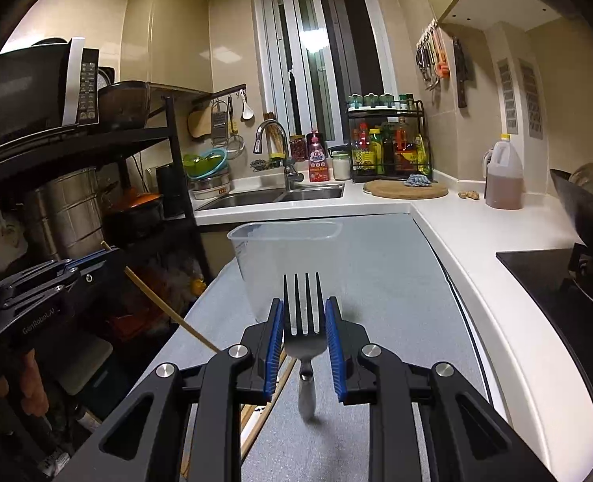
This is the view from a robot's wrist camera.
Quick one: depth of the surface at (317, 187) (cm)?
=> 120.1 centimetres
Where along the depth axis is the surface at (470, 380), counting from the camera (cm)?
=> 19.5 centimetres
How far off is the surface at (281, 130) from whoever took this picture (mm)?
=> 1111 millimetres
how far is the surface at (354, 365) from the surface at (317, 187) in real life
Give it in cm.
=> 117.3 centimetres
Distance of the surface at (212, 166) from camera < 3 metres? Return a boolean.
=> true
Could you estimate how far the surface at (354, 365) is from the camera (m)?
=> 0.074 metres
